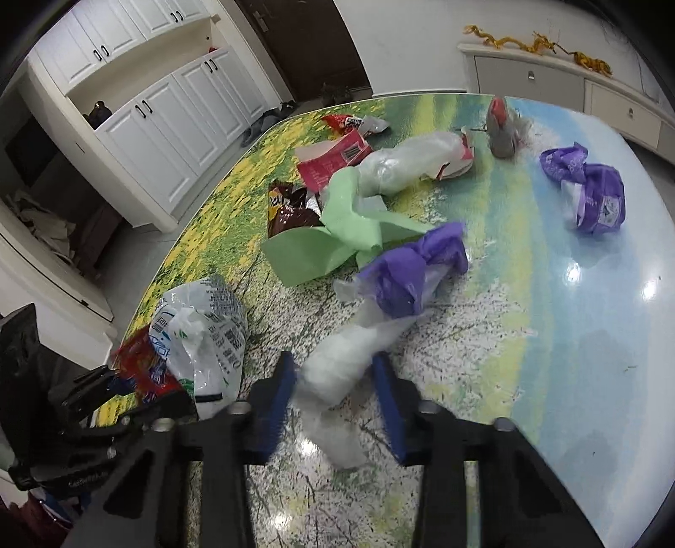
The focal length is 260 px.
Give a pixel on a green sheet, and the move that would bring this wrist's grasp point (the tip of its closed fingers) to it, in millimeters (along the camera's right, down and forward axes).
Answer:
(338,240), offset (2, -67, 18)

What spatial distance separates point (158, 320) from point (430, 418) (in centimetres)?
16.9

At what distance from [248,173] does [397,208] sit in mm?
240

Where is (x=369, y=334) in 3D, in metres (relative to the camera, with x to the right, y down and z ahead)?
(0.017, 0.019, 0.119)

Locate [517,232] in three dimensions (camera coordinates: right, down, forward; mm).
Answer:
(119, -40, 134)

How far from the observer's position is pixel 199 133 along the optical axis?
4.755ft

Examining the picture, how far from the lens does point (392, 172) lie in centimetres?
16.5

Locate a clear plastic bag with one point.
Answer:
(409,165)

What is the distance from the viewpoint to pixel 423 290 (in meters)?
0.12

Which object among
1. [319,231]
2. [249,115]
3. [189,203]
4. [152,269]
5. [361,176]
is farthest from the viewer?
[249,115]

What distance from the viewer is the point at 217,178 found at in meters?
1.64

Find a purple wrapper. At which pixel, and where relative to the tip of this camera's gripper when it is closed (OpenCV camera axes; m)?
[414, 270], offset (0.035, -0.047, -0.017)

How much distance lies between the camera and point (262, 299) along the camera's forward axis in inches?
7.29

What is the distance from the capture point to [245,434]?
69 mm

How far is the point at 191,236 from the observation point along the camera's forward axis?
0.29 m

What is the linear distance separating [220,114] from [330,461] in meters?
2.26

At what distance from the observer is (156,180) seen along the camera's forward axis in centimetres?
127.6

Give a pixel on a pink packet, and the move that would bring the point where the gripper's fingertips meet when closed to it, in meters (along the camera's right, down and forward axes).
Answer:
(333, 160), offset (0.000, -0.156, 0.083)

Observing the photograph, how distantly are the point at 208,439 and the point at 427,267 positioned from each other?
11.5cm

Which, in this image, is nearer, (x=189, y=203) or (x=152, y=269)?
(x=152, y=269)

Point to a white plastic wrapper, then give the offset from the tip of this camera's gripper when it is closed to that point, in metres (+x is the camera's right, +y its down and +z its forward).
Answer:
(346, 363), offset (0.005, -0.005, -0.015)

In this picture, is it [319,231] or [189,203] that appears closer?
[319,231]
